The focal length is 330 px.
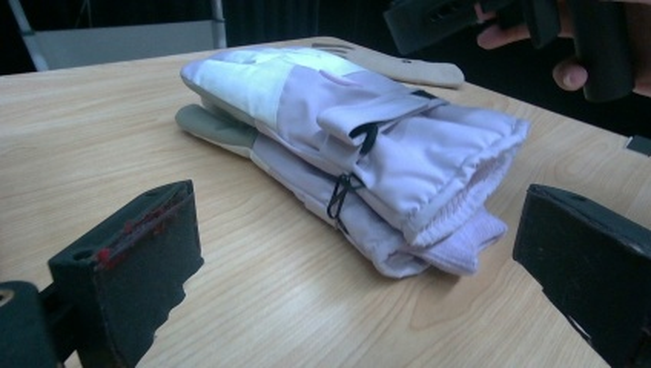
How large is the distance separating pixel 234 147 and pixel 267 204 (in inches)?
2.44

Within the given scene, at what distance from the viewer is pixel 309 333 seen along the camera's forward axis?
153 millimetres

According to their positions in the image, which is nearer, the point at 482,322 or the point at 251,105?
the point at 482,322

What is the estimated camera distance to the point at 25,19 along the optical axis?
1.154 m

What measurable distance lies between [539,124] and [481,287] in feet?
0.880

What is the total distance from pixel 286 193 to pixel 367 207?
7.4cm

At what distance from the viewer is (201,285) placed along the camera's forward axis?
0.169 metres

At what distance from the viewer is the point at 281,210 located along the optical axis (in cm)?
22.1

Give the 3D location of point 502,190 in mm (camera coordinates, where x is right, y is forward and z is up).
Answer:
(138, 258, -5)

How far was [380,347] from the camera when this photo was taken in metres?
0.151

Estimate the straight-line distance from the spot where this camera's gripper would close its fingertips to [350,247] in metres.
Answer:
0.090

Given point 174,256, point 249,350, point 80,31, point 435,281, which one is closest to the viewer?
point 174,256

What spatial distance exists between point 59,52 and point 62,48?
2.4cm

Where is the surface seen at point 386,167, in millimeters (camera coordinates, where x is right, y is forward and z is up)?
(30, 169, 8)

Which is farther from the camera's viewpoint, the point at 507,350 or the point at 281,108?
the point at 281,108

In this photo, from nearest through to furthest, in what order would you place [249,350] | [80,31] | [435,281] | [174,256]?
[174,256] < [249,350] < [435,281] < [80,31]

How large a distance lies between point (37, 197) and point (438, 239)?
0.812ft

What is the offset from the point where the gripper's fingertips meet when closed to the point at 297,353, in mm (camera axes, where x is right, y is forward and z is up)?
(-22, 32, -67)

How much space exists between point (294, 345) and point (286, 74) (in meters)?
0.161

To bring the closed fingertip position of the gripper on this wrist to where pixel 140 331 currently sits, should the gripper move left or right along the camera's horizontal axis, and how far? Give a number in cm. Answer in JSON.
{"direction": "left", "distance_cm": 4.7}

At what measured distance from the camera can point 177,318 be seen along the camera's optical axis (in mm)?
154

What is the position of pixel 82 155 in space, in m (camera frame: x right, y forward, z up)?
(-0.187, 0.254, 0.022)

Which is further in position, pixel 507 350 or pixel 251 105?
pixel 251 105

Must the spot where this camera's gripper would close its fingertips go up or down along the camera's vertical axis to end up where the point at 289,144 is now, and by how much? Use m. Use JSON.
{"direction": "up", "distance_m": 0.032}

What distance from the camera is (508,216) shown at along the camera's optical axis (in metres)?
0.232

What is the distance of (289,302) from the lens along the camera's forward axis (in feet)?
0.544

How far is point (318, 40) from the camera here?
0.593 meters
